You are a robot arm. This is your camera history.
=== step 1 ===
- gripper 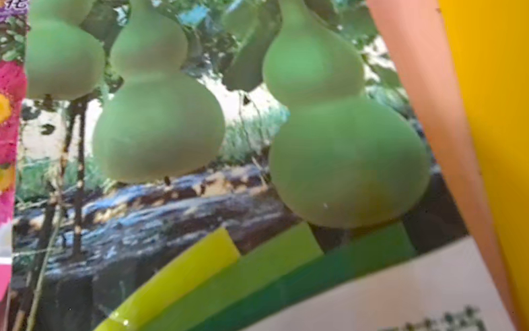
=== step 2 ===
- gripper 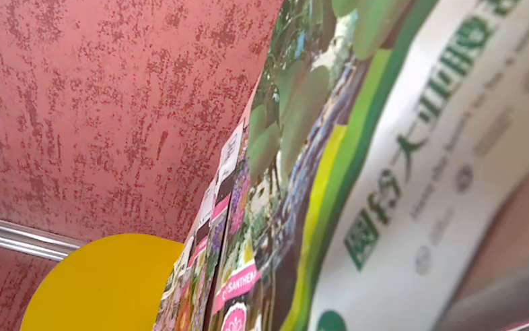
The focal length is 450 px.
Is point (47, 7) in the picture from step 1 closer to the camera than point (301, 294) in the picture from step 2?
No.
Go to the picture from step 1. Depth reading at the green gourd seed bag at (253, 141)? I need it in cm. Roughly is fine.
13 centimetres.
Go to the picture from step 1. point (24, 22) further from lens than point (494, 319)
Yes.
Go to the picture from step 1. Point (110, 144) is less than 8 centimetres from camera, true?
No.
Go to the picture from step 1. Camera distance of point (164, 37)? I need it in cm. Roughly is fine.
15 centimetres.
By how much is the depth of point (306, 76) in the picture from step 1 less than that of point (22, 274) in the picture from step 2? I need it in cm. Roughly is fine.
68 centimetres.
